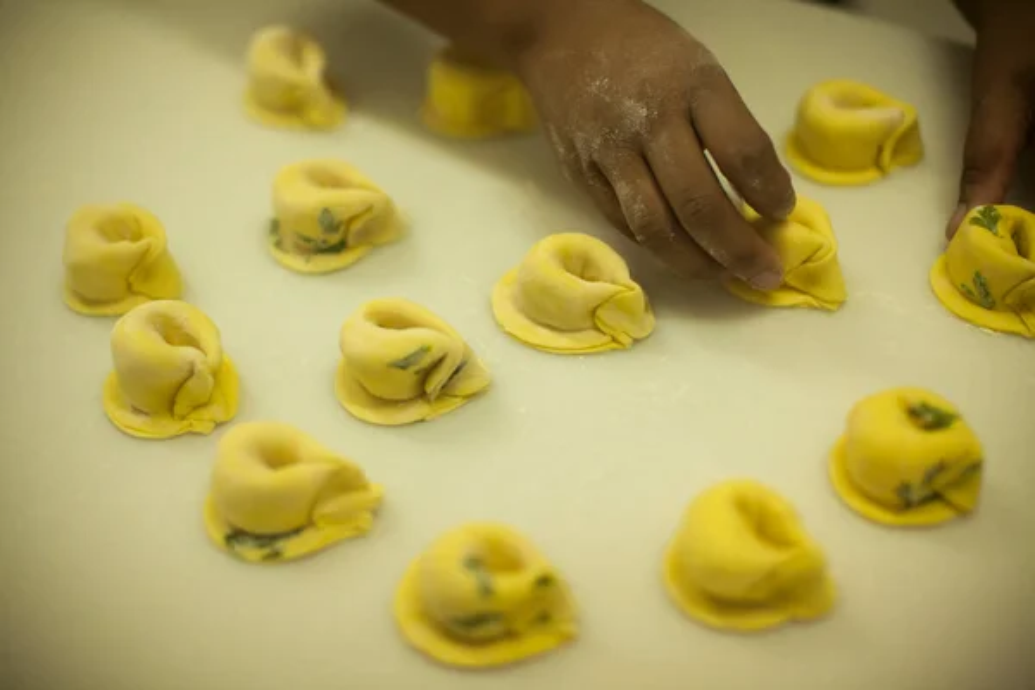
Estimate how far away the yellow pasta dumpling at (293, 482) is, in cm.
36.3
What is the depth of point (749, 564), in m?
0.350
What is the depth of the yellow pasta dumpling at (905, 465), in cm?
37.0
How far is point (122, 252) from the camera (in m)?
0.429
